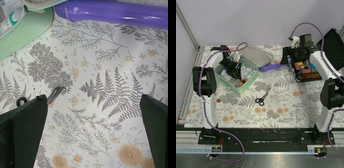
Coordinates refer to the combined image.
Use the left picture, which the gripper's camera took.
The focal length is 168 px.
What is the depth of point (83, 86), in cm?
34.0
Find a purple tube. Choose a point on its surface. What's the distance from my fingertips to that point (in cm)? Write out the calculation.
Where the fingertips would meet: at (93, 97), depth ≈ 14.9 cm
Purple tube: at (130, 13), depth ≈ 25.3 cm
Forward = object depth − fingertip depth = 25.3 − 14.9 = 10.4 cm
Right of the fingertips ≈ 5.5 cm
Down from the fingertips ≈ -11.5 cm
Total distance = √(forward² + right² + down²) = √(10.4² + 5.5² + (-11.5)²) = 16.5 cm
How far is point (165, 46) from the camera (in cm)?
27.5
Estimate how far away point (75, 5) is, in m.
0.273
